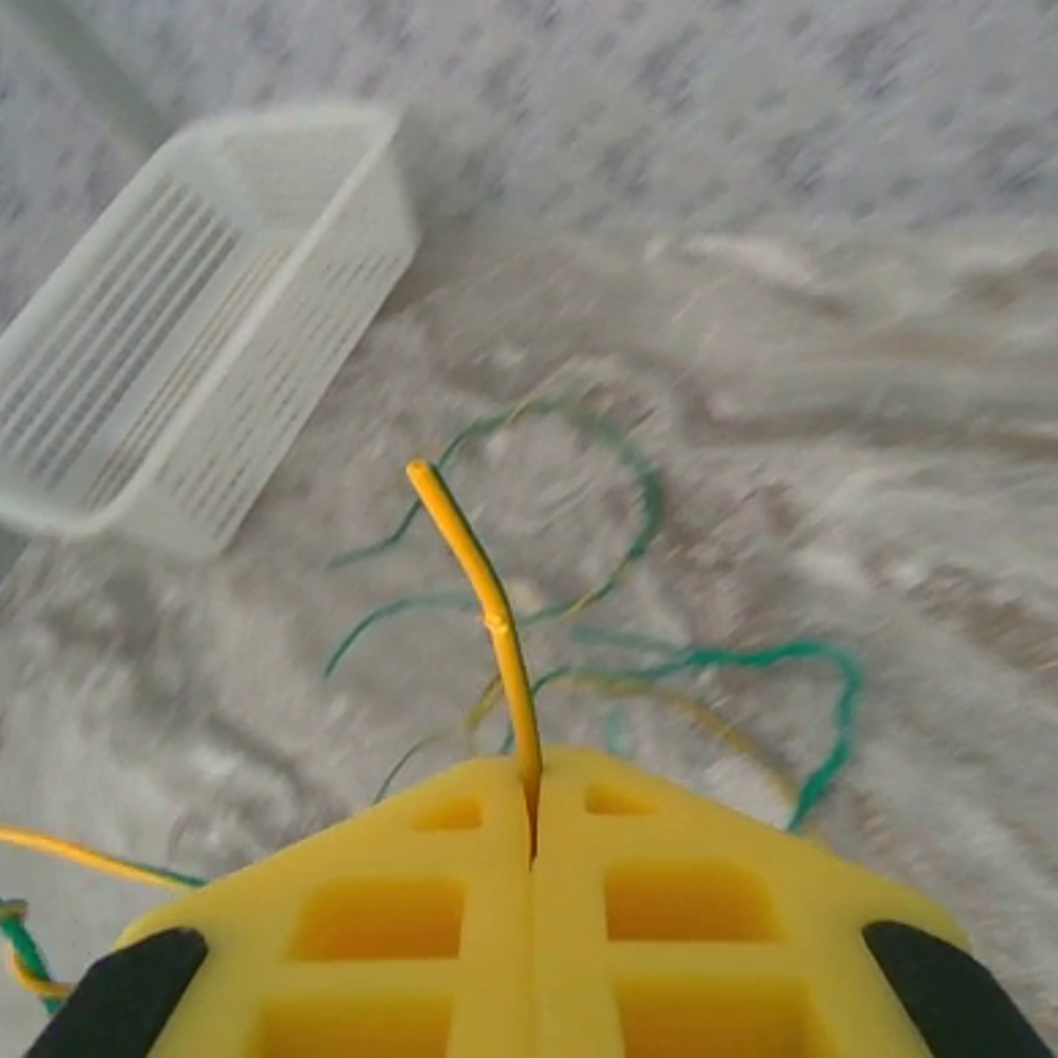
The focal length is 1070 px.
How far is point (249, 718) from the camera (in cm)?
58.1
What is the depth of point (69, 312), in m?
0.793
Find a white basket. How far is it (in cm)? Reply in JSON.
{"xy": [137, 404], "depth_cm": 81.7}
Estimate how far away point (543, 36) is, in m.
0.609
